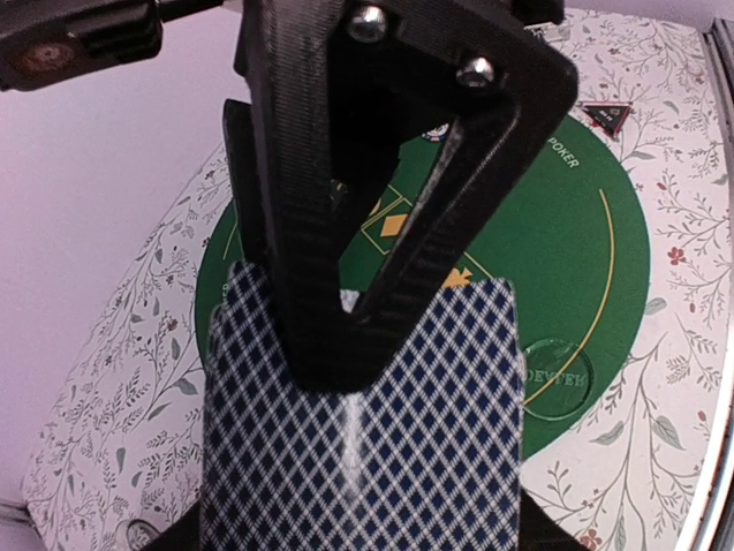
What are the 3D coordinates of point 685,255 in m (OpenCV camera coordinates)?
(0.273, -0.016, 0.261)

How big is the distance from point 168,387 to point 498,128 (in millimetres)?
423

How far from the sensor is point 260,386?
0.061 metres

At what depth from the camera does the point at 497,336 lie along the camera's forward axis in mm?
66

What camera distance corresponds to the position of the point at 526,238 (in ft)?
1.061

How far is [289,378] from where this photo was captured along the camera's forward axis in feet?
0.204

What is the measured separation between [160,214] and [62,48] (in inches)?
21.16

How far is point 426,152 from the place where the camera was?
41.7cm

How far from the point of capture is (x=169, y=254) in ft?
1.627

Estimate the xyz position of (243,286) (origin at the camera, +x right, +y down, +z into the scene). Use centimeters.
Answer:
(-2.1, 0.2, 6.6)

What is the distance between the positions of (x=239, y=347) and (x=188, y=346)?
1.266 ft

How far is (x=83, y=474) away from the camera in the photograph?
14.14 inches

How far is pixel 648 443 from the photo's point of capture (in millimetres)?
210

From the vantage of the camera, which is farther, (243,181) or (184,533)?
(243,181)

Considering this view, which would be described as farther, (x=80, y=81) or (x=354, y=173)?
(x=80, y=81)

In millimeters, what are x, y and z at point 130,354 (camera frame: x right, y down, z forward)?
(-297, 100, 427)

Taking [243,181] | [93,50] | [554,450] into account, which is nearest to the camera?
[93,50]

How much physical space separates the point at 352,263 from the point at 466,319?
1.013 ft

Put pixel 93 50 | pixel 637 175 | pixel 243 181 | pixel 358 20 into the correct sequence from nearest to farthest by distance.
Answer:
pixel 358 20, pixel 93 50, pixel 243 181, pixel 637 175

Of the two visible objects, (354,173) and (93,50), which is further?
(354,173)

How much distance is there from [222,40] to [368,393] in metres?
0.666

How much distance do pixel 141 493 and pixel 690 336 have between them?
0.528m

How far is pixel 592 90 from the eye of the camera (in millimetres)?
388
